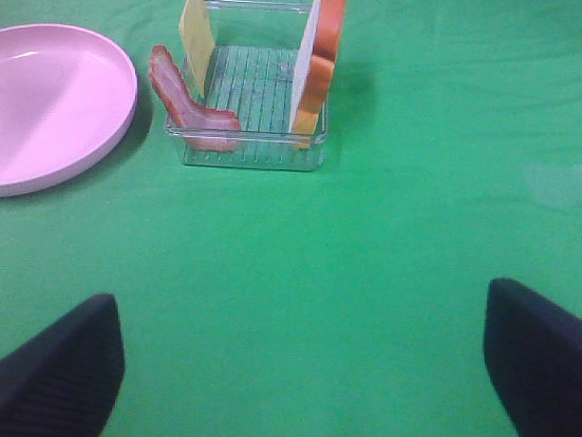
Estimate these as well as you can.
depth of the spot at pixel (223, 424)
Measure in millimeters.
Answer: around 338 mm
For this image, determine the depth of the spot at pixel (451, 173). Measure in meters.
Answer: around 0.462 m
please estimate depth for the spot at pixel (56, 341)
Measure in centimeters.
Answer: around 9.5 cm
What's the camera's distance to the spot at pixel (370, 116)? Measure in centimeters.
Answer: around 50.2 cm
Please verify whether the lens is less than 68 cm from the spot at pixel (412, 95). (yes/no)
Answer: yes
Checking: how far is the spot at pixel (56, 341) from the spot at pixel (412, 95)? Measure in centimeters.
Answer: around 47.7 cm
